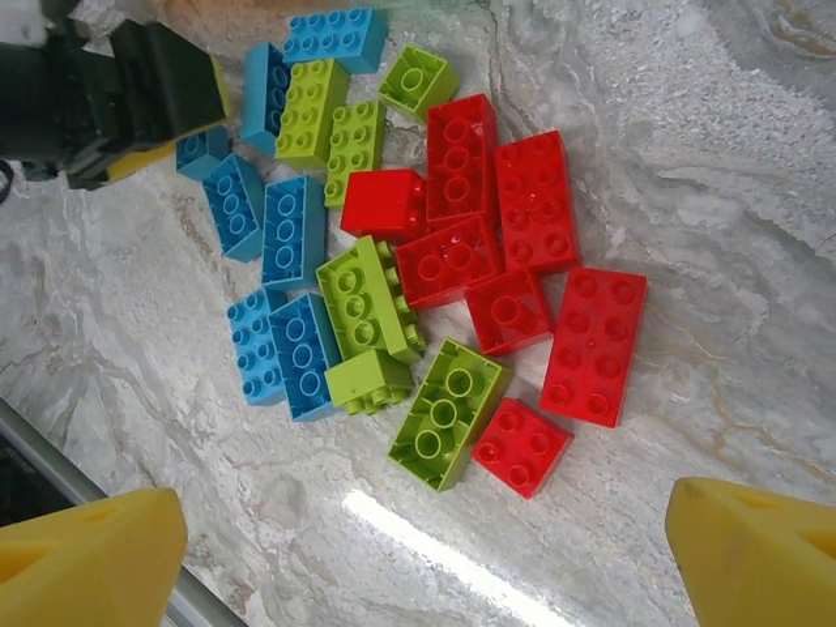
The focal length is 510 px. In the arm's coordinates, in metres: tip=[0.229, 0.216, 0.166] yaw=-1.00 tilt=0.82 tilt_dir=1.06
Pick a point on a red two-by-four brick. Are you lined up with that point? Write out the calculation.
Red two-by-four brick: pixel (598, 319)
Spot straight below the gripper: (580, 470)
Offset right in the picture: about 0.017 m
Offset up in the picture: about 0.062 m
Picture right, in the arm's axes = (cos(yaw), sin(yaw)) = (cos(-1.00), sin(-1.00)) = (0.540, -0.841)
Picture up, in the arm's axes = (-sin(yaw), cos(yaw)) = (0.841, 0.540)
Move = offset right * picture right + offset up * picture up = 0.017 * (0.540, -0.841) + 0.062 * (0.841, 0.540) = (0.061, 0.019) m
Target = tip + move = (0.229, 0.216) + (0.061, 0.019) = (0.290, 0.235) m
Length of the move = sqrt(0.061^2 + 0.019^2) = 0.064 m
Lined up (within 0.02 m)? 0.064 >= 0.02, so no
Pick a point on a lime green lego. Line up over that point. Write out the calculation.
Lime green lego: pixel (463, 388)
Spot straight below the gripper: (580, 470)
Offset right in the picture: about -0.048 m
Offset up in the picture: about 0.038 m
Picture right, in the arm's axes = (cos(yaw), sin(yaw)) = (cos(-1.00), sin(-1.00)) = (0.540, -0.841)
Picture up, in the arm's axes = (-sin(yaw), cos(yaw)) = (0.841, 0.540)
Move = offset right * picture right + offset up * picture up = -0.048 * (0.540, -0.841) + 0.038 * (0.841, 0.540) = (0.006, 0.061) m
Target = tip + move = (0.229, 0.216) + (0.006, 0.061) = (0.235, 0.277) m
Length of the move = sqrt(0.006^2 + 0.061^2) = 0.061 m
Lined up before moving (within 0.02 m)? 0.061 >= 0.02, so no
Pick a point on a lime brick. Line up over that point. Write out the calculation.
Lime brick: pixel (358, 124)
Spot straight below the gripper: (580, 470)
Offset right in the picture: about -0.106 m
Offset up in the picture: about 0.199 m
Picture right, in the arm's axes = (cos(yaw), sin(yaw)) = (cos(-1.00), sin(-1.00)) = (0.540, -0.841)
Picture up, in the arm's axes = (-sin(yaw), cos(yaw)) = (0.841, 0.540)
Move = offset right * picture right + offset up * picture up = -0.106 * (0.540, -0.841) + 0.199 * (0.841, 0.540) = (0.110, 0.197) m
Target = tip + move = (0.229, 0.216) + (0.110, 0.197) = (0.339, 0.413) m
Length of the move = sqrt(0.110^2 + 0.197^2) = 0.226 m
Lined up before moving (within 0.02 m)? 0.226 >= 0.02, so no
